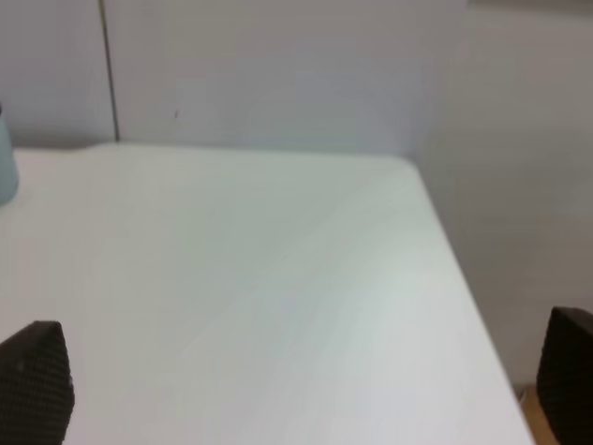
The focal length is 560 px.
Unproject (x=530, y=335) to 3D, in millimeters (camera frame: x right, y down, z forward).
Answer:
(442, 214, 1076)

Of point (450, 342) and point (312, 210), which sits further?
point (312, 210)

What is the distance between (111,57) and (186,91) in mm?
87

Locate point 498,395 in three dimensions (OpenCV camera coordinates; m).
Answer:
(0.147, 0.126, 0.415)

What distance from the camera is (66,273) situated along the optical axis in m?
0.47

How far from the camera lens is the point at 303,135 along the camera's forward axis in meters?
0.71

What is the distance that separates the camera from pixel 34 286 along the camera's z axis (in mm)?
456

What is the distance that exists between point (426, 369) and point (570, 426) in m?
0.33

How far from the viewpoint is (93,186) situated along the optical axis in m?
0.58

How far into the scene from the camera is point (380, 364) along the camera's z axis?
43.3 centimetres

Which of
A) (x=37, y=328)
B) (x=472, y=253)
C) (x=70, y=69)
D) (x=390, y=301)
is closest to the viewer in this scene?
(x=37, y=328)

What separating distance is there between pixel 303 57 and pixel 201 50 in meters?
0.11

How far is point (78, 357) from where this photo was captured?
0.40 m

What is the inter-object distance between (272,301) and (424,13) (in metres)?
0.36

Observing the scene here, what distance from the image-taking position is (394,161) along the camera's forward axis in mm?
696

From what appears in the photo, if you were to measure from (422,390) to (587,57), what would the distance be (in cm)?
48.7

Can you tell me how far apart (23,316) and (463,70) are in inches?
21.13

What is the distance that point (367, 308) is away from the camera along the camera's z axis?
1.593 ft

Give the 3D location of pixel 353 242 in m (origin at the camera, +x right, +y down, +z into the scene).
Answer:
(0.056, 0.019, 0.556)

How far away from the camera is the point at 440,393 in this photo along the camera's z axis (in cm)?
41.0

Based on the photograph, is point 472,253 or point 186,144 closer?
point 186,144

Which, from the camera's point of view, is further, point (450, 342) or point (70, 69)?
point (70, 69)

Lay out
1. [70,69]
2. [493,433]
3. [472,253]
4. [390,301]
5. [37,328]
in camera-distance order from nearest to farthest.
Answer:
[37,328] → [493,433] → [390,301] → [70,69] → [472,253]
